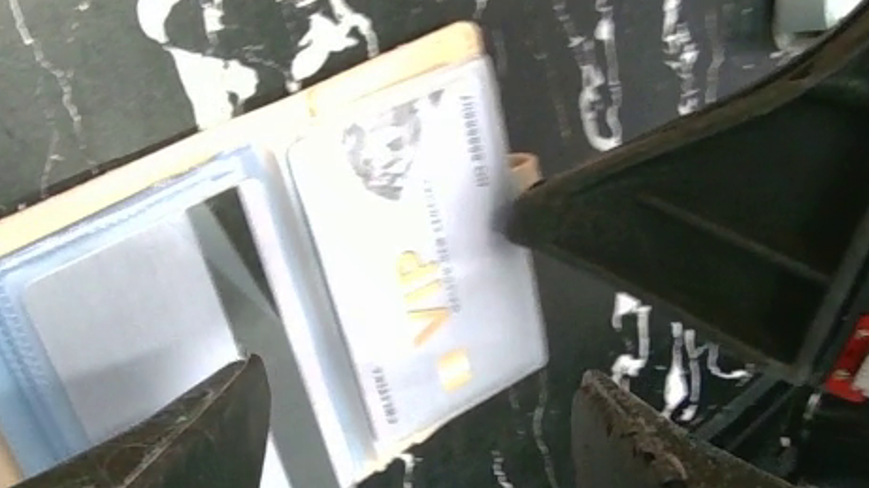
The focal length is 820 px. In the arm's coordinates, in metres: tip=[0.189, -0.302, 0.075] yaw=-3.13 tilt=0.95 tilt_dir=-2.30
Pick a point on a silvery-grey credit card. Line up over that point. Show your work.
Silvery-grey credit card: pixel (398, 174)
Going straight down, the gripper lands at: (264, 326)
Error right in the image ≈ 0.039 m
Error up in the image ≈ 0.033 m
Image right, in the arm's axes = (cos(yaw), sin(yaw)) = (cos(-3.13), sin(-3.13)) = (-1.000, -0.012)
Image up, in the arm's axes = (-sin(yaw), cos(yaw)) = (0.012, -1.000)
Move = error right × image right + error up × image up = 0.039 × (-1.000, -0.012) + 0.033 × (0.012, -1.000) = (-0.039, -0.033) m
Target = tip + move = (0.189, -0.302) + (-0.039, -0.033) = (0.150, -0.335) m
Distance to move = √((-0.039)² + (-0.033)²) = 0.051 m
Already lined up (within 0.02 m)? 0.051 ≥ 0.02, so no
